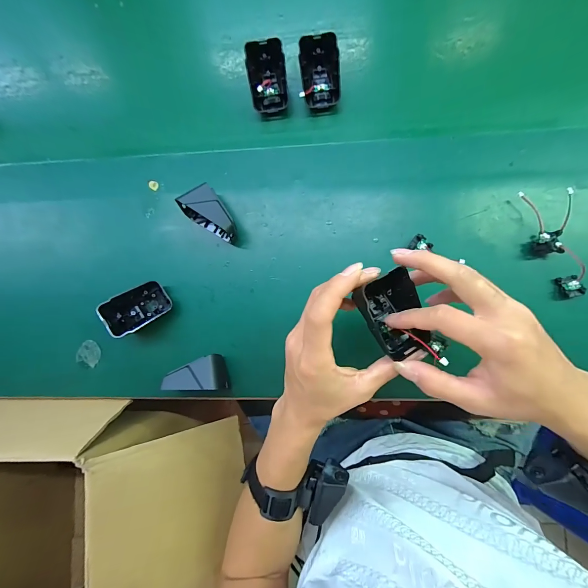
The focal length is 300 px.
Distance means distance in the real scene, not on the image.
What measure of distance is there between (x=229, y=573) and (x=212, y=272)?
32.1 centimetres

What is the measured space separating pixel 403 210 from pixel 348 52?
20.8 cm

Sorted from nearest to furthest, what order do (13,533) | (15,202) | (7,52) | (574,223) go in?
(574,223) → (15,202) → (13,533) → (7,52)

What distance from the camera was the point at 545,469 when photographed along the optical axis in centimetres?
23.6

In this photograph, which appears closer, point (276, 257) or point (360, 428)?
point (276, 257)

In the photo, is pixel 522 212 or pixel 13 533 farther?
pixel 13 533

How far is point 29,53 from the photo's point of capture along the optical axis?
1047mm

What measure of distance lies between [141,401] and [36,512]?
0.499m

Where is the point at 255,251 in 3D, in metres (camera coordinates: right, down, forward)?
(-0.045, -0.051, 0.361)

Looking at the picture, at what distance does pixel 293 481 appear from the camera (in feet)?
0.934

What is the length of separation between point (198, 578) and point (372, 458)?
247 mm

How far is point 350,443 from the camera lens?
17.43 inches

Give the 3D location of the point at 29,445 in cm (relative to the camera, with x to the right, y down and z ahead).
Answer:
(-51.5, 29.7, 60.4)

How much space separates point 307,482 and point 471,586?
0.151 metres

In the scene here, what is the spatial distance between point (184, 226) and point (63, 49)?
1.193 m

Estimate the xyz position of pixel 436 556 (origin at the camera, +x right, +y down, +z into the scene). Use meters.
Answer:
(0.115, 0.210, 0.230)

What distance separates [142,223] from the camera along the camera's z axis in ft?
1.241

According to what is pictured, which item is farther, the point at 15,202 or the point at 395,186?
the point at 15,202

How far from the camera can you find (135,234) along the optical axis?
387 mm

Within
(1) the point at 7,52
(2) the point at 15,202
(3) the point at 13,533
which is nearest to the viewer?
(2) the point at 15,202

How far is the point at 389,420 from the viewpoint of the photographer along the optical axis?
454 millimetres

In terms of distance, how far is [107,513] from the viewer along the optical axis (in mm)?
299

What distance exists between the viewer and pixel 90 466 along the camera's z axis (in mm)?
295
